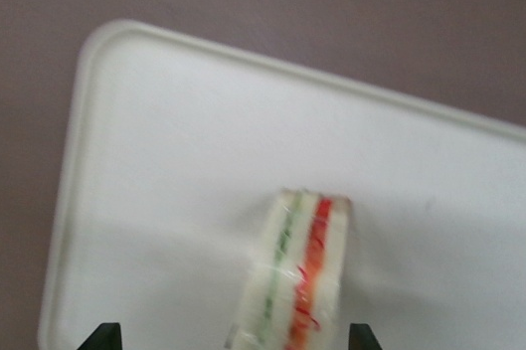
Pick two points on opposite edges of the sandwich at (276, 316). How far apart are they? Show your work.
Actual span ~ 5.4 cm
Endpoints: (238, 309), (335, 329)
Span in the image = sqrt((335 - 238)**2 + (329 - 309)**2) = 99 px
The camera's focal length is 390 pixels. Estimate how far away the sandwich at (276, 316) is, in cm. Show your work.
Distance = focal length * actual span / span in the image = 390 * 5.4 / 99 = 21.3 cm
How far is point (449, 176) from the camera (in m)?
0.243
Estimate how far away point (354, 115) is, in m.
0.243
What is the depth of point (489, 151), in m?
0.238
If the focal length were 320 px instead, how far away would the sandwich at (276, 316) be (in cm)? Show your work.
Distance = focal length * actual span / span in the image = 320 * 5.4 / 99 = 17.5 cm
